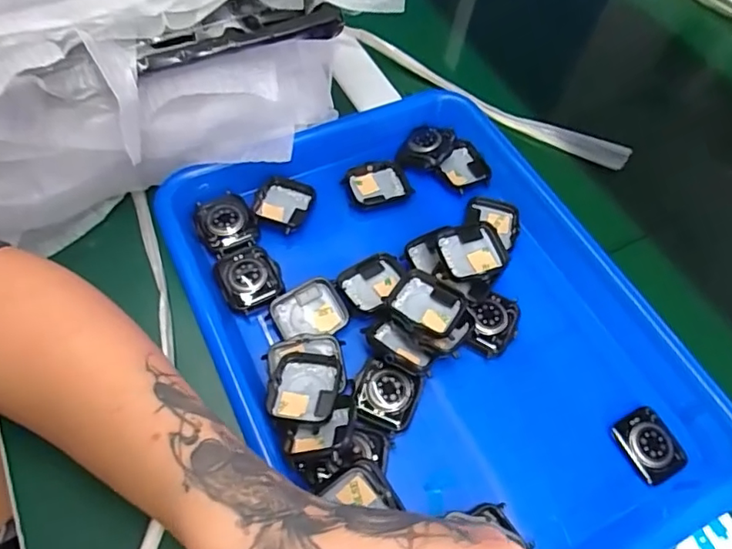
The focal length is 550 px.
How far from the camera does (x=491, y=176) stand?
0.407m

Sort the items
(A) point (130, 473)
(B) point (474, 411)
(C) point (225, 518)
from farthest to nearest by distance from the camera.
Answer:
(B) point (474, 411)
(A) point (130, 473)
(C) point (225, 518)

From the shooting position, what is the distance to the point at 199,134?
368mm

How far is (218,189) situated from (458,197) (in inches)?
6.74

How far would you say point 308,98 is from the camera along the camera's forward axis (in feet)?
1.313

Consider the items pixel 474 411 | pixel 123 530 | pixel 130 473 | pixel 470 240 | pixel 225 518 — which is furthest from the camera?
pixel 470 240

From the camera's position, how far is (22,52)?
0.266 meters

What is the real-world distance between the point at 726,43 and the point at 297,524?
0.656 meters

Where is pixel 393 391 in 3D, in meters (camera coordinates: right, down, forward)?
(0.016, 0.067, 0.313)

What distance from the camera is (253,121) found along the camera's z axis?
1.242 ft

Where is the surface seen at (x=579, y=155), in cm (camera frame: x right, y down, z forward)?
(17.3, -9.7, 44.3)

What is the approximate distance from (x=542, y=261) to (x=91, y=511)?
1.020 feet

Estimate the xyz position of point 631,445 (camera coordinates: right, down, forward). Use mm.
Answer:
(153, 98, 312)

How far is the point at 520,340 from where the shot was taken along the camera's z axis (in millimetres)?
344

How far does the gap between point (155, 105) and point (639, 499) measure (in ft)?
1.147

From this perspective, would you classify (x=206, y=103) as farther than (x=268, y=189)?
No

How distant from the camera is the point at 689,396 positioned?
31.7 cm

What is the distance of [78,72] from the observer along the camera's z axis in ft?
0.956

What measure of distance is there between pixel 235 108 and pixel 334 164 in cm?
8.4

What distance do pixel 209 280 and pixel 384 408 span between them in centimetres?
13.9

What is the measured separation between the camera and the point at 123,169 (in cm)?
35.4

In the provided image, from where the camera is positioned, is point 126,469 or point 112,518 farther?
point 112,518

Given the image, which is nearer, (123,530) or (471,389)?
(123,530)
